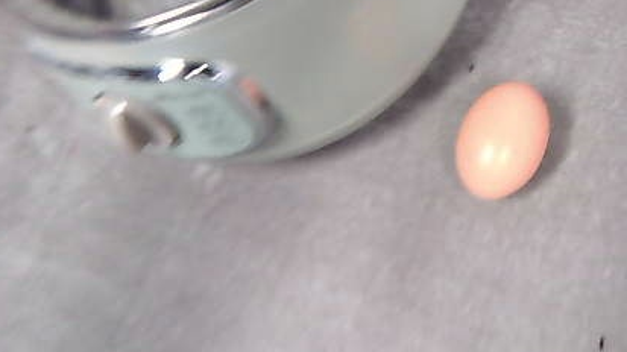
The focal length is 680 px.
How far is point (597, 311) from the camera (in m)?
0.32
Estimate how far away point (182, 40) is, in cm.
27.6
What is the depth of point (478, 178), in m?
0.33
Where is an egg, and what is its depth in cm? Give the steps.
Location: (504, 131)
Opposite edges: (475, 195), (530, 85)
Size in pixels = √((530 - 475)² + (195 - 85)²) = 123 px
Real size ≈ 5.9 cm
Depth = focal length · real size / size in pixels = 680 · 5.9 / 123 = 32.6 cm
